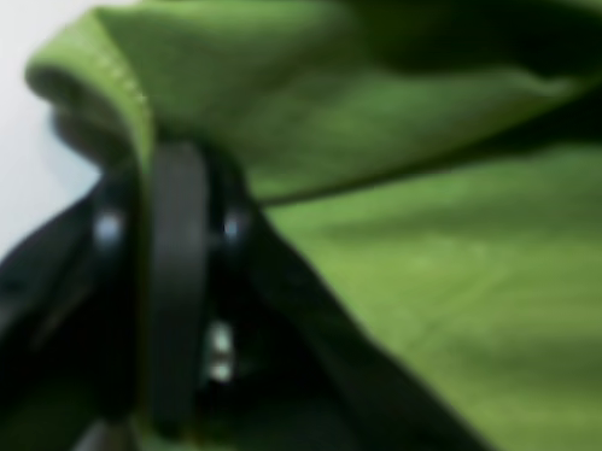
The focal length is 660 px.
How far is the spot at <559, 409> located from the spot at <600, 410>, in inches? 0.3 in.
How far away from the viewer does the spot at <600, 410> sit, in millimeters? 138 mm.
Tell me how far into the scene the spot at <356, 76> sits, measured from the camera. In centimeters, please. 12.7 cm.
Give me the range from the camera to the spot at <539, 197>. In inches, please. 5.7 in.
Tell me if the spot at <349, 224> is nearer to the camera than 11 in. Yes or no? Yes.
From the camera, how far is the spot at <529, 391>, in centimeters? 13.4 cm.
